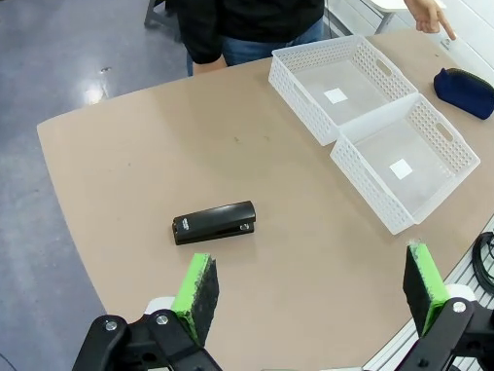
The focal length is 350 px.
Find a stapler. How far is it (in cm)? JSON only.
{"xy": [213, 223], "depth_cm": 46.4}
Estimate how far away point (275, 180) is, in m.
0.59
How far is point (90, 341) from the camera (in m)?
0.08
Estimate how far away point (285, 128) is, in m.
0.67
